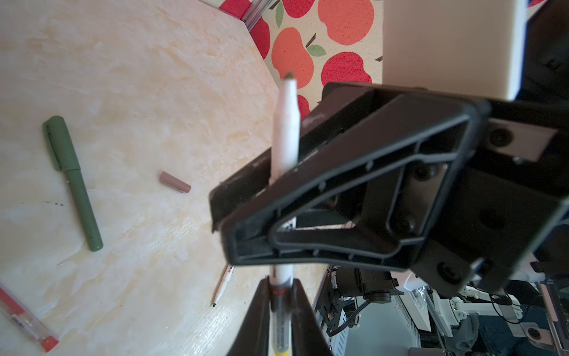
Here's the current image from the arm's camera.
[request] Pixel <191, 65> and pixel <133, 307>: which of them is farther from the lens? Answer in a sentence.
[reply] When pixel <191, 65> and pixel <133, 307> are compared by camera distance, the farther is pixel <191, 65>.
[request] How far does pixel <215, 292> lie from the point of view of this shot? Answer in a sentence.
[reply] Measured from the camera, pixel <215, 292> is 27.4 cm away.
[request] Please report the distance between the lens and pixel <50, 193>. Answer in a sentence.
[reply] Looking through the camera, pixel <50, 193> is about 19.2 cm away.
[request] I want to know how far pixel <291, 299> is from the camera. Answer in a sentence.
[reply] From the viewpoint of this photo, pixel <291, 299> is 8.3 cm away.
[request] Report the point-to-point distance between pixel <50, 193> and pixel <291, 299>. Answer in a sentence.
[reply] A straight line from pixel <50, 193> to pixel <291, 299> would be 25.3 cm long.
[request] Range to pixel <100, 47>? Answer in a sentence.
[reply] Along the camera's viewing axis, pixel <100, 47> is 27.9 cm out.
